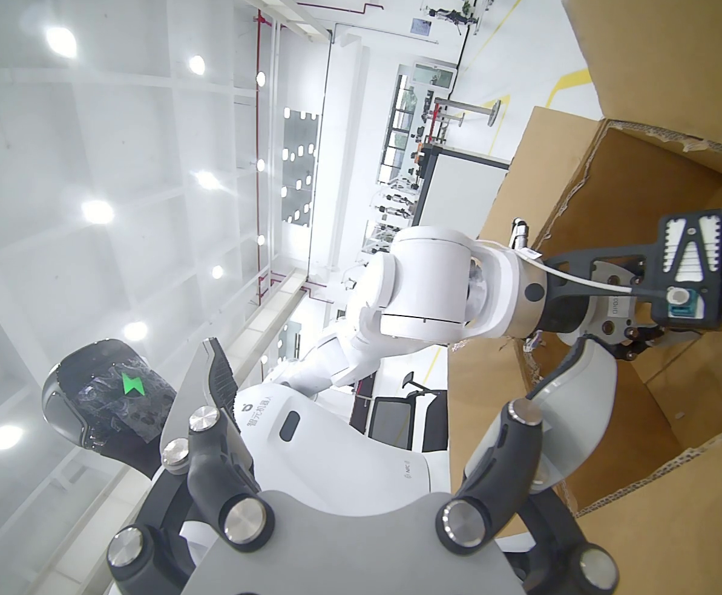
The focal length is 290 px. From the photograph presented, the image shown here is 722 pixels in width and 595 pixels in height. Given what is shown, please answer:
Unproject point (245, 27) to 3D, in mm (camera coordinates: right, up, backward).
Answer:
(-1690, 3936, -4170)

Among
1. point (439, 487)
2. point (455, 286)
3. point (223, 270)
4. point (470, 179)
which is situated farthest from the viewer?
point (223, 270)

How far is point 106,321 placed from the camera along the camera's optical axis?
3.505 meters

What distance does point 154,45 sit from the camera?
3183 millimetres

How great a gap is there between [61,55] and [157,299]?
2813mm

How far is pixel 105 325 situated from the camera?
3.498 m

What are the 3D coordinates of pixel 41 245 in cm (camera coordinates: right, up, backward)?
(-318.1, 51.4, -275.7)

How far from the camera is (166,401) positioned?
0.525 meters

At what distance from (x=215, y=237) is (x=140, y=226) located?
1.159 meters

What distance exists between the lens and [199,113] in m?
3.942

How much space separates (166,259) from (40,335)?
1.615m

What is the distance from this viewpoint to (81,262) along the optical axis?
3.145 metres

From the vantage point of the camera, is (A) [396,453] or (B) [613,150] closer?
(B) [613,150]

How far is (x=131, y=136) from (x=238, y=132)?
66.19 inches

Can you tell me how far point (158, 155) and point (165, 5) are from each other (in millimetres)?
1684

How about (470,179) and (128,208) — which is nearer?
(470,179)

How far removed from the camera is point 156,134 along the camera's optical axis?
3533 millimetres

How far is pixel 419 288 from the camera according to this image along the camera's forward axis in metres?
0.246

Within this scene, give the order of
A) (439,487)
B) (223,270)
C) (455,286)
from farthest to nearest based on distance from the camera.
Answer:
(223,270) → (439,487) → (455,286)

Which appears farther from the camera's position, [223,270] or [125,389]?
[223,270]

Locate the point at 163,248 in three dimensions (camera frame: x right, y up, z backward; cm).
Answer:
(-272.0, 62.9, -400.1)

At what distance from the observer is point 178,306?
4.408 meters

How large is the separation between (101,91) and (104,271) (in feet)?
6.415
